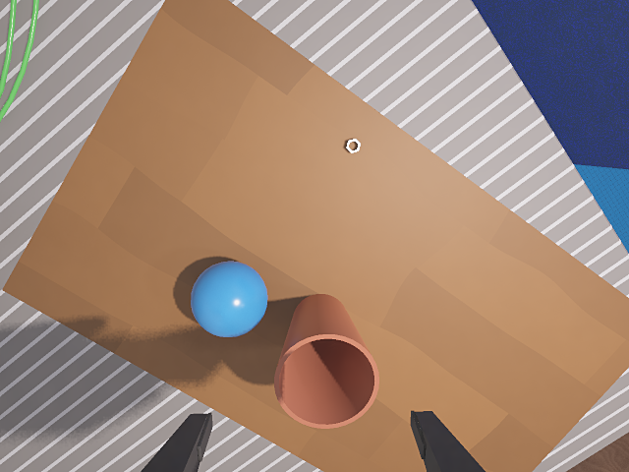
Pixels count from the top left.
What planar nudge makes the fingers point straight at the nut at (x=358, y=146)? 3.6 cm to the right, 10.0 cm up
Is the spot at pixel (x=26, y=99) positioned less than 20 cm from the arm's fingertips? No
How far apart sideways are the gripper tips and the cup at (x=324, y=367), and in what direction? 1.1 cm to the right
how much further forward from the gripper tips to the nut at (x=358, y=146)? 17.5 cm
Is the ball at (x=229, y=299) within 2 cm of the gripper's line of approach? No
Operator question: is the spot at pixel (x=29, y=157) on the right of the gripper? No
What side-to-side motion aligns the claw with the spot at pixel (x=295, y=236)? 1.2 cm to the left
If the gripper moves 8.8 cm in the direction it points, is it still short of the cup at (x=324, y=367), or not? Yes
